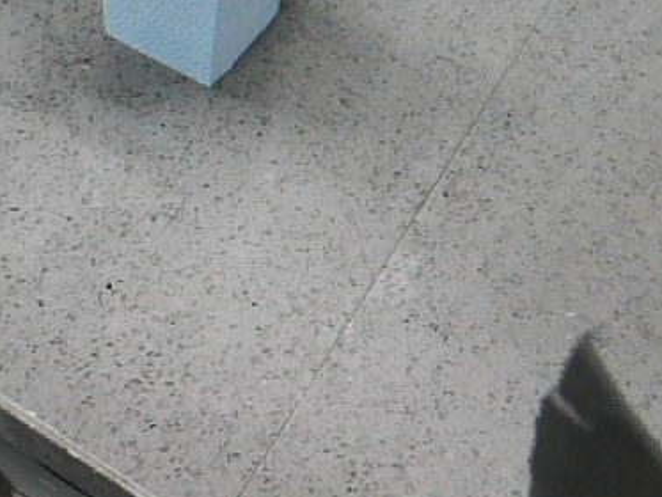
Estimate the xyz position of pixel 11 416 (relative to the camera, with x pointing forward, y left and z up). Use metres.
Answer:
(0.300, 0.112, -0.059)

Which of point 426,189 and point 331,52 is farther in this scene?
point 331,52

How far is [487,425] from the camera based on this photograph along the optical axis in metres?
0.33

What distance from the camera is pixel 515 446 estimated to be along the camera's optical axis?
0.33 meters

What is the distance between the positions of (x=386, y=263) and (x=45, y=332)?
0.452 ft

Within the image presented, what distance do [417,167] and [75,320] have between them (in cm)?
16.3

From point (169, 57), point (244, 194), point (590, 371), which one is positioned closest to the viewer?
point (590, 371)

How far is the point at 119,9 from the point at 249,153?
0.294ft

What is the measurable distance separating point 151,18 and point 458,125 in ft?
0.48

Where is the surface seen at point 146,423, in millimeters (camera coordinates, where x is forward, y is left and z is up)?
(305, 65, -62)

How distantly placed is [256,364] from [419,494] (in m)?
0.07

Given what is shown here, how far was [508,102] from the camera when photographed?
422 millimetres

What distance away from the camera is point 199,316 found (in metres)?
0.33

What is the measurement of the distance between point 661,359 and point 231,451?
0.17m

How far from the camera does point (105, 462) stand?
0.968 feet

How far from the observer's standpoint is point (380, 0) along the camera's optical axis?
44.7 centimetres

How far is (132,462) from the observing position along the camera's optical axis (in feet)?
0.97

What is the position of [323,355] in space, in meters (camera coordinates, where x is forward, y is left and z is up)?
(0.332, 0.003, -0.041)

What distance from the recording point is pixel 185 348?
1.060ft

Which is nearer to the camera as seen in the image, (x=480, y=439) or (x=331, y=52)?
(x=480, y=439)

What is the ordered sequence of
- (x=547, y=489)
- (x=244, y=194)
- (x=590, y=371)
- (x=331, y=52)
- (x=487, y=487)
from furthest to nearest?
(x=331, y=52) > (x=244, y=194) > (x=487, y=487) > (x=590, y=371) > (x=547, y=489)

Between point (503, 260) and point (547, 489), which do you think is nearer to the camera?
point (547, 489)

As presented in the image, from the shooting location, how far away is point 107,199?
1.159 ft
